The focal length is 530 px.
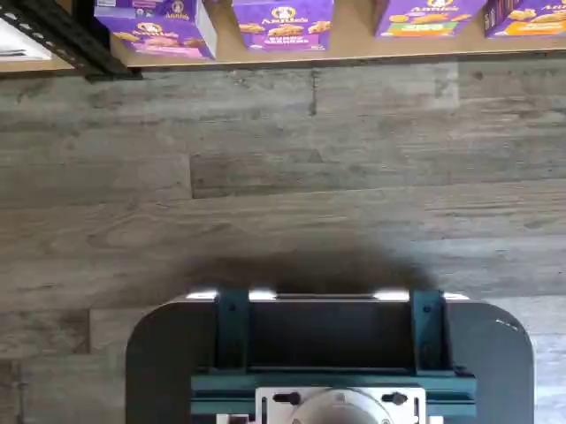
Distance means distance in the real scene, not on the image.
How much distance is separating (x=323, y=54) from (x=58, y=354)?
727 millimetres

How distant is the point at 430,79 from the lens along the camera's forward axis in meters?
0.990

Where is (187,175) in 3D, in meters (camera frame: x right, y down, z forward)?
(-0.192, -0.087, 0.997)

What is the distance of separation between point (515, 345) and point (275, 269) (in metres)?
0.457

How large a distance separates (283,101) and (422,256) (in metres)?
0.386

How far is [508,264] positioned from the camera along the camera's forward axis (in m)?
0.979

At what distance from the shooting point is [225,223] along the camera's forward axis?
99.3 cm

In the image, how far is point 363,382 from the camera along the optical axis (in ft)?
1.833

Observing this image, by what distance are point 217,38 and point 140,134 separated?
0.759ft

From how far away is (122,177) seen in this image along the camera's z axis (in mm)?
1001

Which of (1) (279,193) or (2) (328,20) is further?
(1) (279,193)

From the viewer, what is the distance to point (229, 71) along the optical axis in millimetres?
999

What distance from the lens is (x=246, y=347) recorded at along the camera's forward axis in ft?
2.078

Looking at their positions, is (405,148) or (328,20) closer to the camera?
(328,20)

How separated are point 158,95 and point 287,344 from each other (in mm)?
572

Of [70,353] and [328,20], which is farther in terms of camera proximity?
[70,353]

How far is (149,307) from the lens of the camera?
994mm

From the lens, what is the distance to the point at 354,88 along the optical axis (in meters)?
0.992

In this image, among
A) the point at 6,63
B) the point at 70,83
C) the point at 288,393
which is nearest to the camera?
the point at 288,393

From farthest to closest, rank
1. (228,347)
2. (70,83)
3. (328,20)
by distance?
(70,83)
(328,20)
(228,347)

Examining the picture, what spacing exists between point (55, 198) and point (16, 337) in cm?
26.9

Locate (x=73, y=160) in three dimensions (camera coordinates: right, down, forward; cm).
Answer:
(-40.6, -11.5, 100.3)

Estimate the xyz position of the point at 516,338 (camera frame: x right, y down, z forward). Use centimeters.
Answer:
(27.4, 14.2, 64.9)
